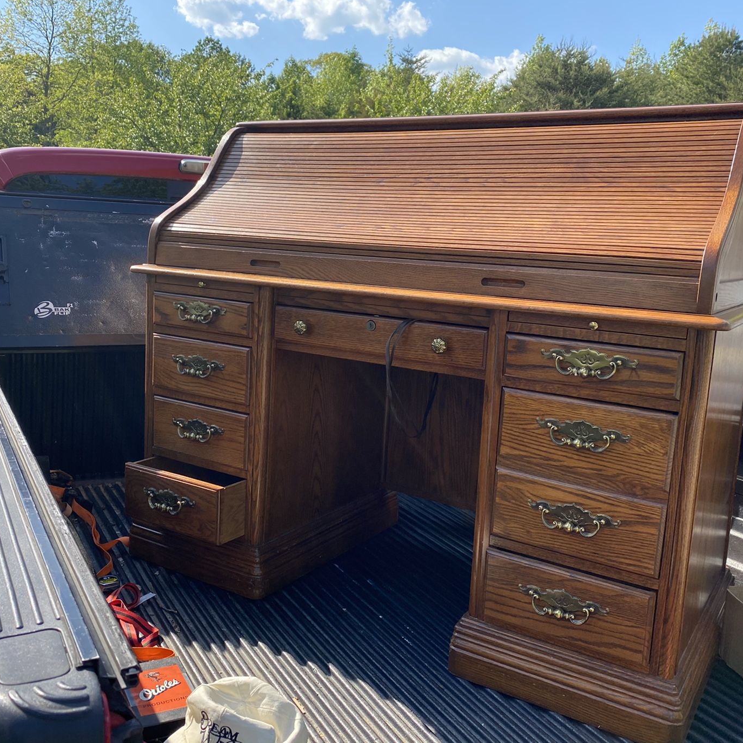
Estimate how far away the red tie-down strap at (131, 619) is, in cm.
226.0
